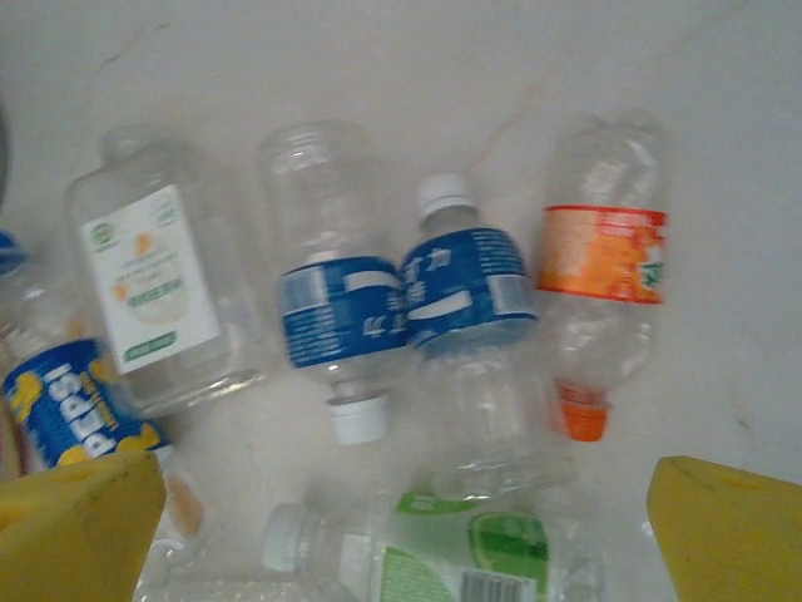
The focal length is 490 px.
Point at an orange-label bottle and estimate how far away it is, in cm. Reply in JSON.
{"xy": [603, 251], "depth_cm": 22.0}
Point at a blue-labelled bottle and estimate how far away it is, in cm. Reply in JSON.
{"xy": [341, 295], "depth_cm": 23.0}
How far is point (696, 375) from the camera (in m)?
0.257
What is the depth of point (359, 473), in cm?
28.2
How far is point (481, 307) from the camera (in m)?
0.218
